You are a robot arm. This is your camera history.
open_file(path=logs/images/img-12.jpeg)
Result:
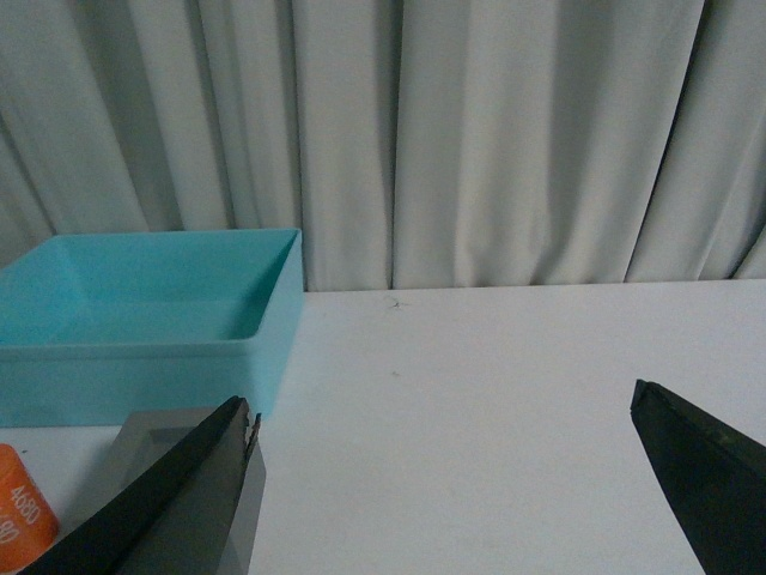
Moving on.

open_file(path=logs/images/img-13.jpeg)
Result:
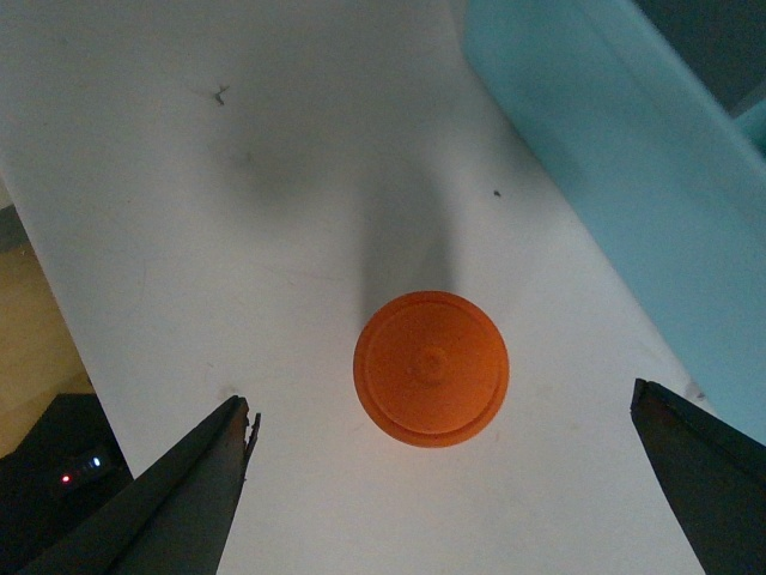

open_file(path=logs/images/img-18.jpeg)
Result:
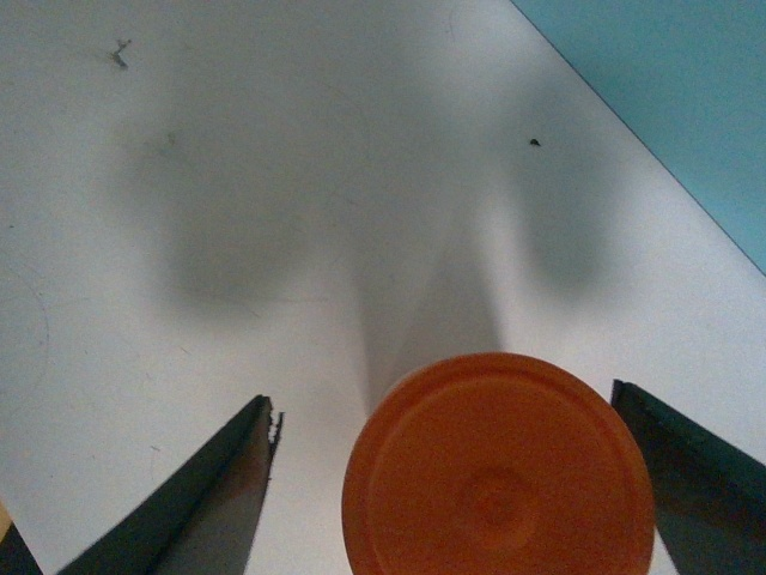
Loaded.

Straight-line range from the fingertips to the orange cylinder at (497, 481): thirty-three millimetres.
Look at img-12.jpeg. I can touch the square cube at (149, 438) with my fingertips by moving one hundred seventy-nine millimetres left, one hundred ninety-six millimetres down and one hundred seventy-one millimetres forward.
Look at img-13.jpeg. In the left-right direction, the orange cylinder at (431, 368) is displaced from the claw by five millimetres right.
